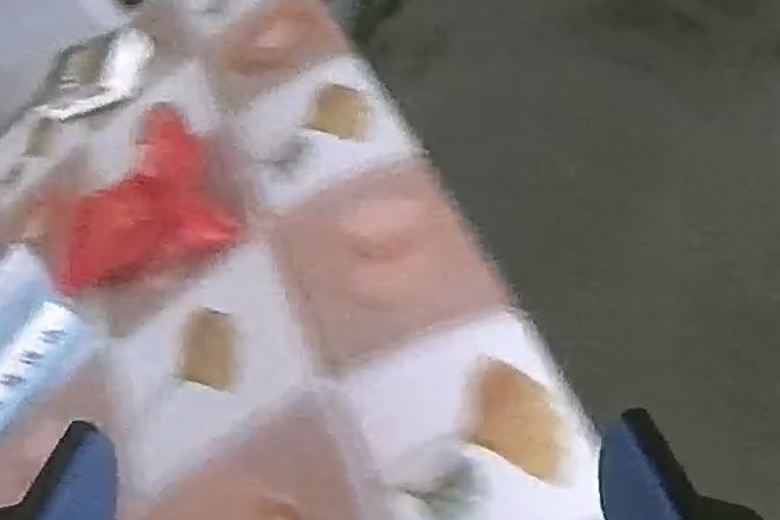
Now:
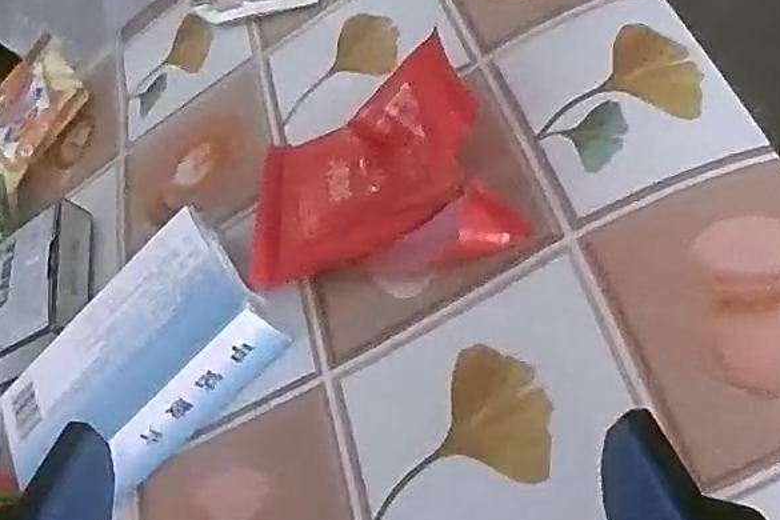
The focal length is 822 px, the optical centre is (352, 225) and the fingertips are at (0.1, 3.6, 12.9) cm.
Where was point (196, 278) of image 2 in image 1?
[23, 289]
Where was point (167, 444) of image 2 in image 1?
[6, 411]
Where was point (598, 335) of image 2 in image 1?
[275, 289]
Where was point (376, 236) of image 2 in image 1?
[142, 247]
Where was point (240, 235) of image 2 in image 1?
[57, 259]
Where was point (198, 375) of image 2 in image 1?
[22, 355]
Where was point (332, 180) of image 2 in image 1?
[116, 213]
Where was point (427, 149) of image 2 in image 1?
[177, 182]
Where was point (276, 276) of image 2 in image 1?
[77, 283]
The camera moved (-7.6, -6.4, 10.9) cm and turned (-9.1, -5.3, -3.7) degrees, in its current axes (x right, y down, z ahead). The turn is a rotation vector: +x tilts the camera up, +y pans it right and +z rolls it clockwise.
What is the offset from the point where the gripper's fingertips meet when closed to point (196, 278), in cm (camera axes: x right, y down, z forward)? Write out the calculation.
Match in image 1: (23, 289)
Lens distortion: noticeable, but triangulation still works here
Without the rotation = (23, 289) rotated by (9.1, 5.3, 3.7) degrees = (109, 140)
Parallax in y = 140 − 278 = -138 px
Pixels from centre = 140 − 225 = -85 px
Depth = (focal length × move down − pixels from centre × move ahead) ÷ parallax = (822 × (-6.4) − (-85) × 10.9) ÷ (-138) = (-5260.8 − (-926.5)) ÷ (-138) = -4334.3 ÷ (-138) = 31.4 cm
Right of the camera = (x − centre x) × depth ÷ focal length = (196 − 352) × 31.4 ÷ 822 = -6.0 cm
Down from the camera = (y − centre y) × depth ÷ focal length = (278 − 225) × 31.4 ÷ 822 = 2.0 cm
From the fingertips = (right, down, depth) − fingertips = (-6.0, 2.0, 31.4) − (0.1, 3.6, 12.9) = (-6.1, -1.6, 18.5) cm
Between the fingers? no
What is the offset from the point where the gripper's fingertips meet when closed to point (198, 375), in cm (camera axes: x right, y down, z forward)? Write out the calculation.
Match in image 1: (22, 355)
Lens distortion: noticeable, but triangulation still works here
Without the rotation = (22, 355) rotated by (9.1, 5.3, 3.7) degrees = (107, 203)
Parallax in y = 203 − 375 = -172 px
Pixels from centre = 203 − 225 = -22 px
Depth = (focal length × move down − pixels from centre × move ahead) ÷ parallax = (822 × (-6.4) − (-22) × 10.9) ÷ (-172) = (-5260.8 − (-239.8)) ÷ (-172) = -5021 ÷ (-172) = 29.2 cm
Right of the camera ≈ -5.6 cm
Down from the camera ≈ 5.5 cm
From the fingertips = (right, down, depth) − fingertips = (-5.6, 5.5, 29.2) − (0.1, 3.6, 12.9) = (-5.7, 1.9, 16.3) cm
Between the fingers? no
